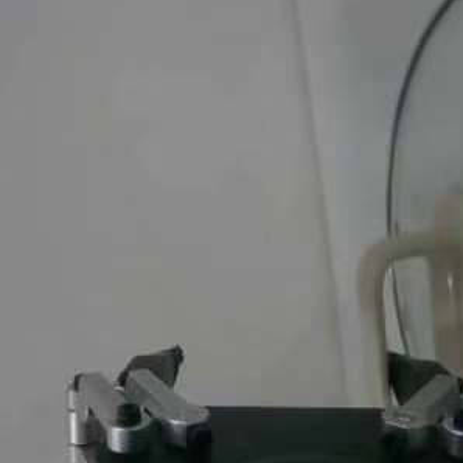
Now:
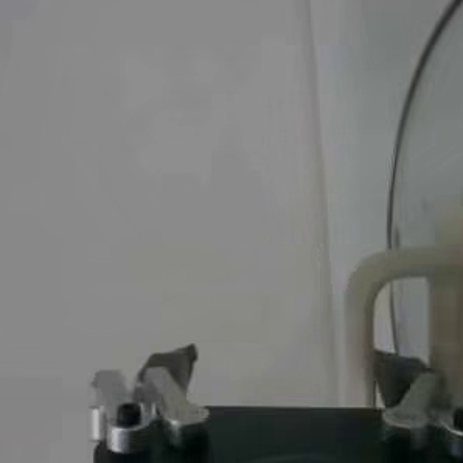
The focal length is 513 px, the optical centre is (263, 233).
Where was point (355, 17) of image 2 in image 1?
[346, 28]
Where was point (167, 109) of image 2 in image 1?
[170, 122]
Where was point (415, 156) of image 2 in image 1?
[410, 151]
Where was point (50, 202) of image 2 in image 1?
[62, 216]
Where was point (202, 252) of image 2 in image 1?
[210, 256]
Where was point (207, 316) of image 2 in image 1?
[217, 317]
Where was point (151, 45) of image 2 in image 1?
[152, 63]
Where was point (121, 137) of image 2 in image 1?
[128, 150]
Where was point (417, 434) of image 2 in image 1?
on the gripper
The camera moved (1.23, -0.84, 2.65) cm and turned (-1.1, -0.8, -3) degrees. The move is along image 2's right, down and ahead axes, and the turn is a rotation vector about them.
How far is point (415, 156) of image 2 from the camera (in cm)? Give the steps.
In image 1: (410, 151)
Lens distortion: small
Corrected for the turn = (410, 151) rotated by (1.1, 0.8, 3) degrees = (423, 149)
Shift in x = 423 - 415 = 8 px, too small to triangulate
Depth: about 26.6 cm
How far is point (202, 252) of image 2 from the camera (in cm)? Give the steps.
In image 1: (210, 256)
Lens distortion: small
Corrected for the turn = (210, 256) rotated by (1.1, 0.8, 3) degrees = (216, 244)
Shift in x = 216 - 202 = 14 px
Pixels from centre = 216 - 263 = -47 px
Depth = (focal length * move right - pixels from centre * move ahead) / shift = (513 * 1.23 - (-47) * 2.65) / 14 = (630.99 - (-124.55)) / 14 = 755.54 / 14 = 54.0 cm
